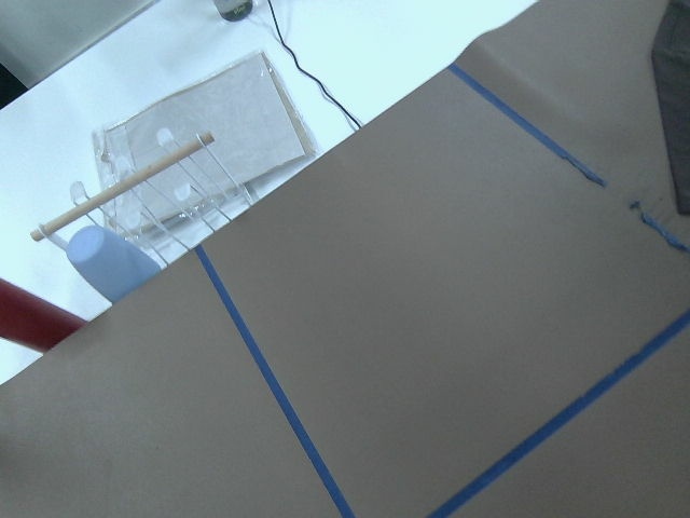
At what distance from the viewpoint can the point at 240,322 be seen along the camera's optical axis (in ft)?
1.720

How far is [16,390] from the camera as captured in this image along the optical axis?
0.555m

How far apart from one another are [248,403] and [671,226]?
0.426m

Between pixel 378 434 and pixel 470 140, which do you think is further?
pixel 470 140

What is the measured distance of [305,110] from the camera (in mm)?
770

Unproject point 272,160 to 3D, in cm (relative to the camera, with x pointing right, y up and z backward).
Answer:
(-10.6, 14.7, -72.7)

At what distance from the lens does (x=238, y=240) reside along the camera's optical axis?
1.864 ft

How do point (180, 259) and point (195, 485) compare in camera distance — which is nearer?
point (195, 485)

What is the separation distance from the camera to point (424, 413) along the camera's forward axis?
439mm

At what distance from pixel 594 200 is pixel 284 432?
1.210 feet

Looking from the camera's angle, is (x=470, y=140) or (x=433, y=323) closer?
(x=433, y=323)

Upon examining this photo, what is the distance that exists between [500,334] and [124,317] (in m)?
0.405

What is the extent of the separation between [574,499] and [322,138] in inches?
21.46

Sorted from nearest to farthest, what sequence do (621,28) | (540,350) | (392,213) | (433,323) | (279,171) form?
(540,350), (433,323), (392,213), (621,28), (279,171)

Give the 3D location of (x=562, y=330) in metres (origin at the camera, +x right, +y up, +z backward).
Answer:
(0.189, -0.060, -0.438)

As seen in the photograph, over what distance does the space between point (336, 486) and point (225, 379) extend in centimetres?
15.3

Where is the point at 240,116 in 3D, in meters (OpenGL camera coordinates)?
(-0.164, 0.229, -0.786)

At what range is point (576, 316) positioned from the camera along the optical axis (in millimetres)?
440

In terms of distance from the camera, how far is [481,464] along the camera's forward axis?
40.8 cm

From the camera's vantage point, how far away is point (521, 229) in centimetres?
49.1

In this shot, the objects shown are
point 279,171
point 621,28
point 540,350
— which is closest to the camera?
point 540,350

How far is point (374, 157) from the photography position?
57.0cm

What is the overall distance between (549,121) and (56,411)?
0.610 meters
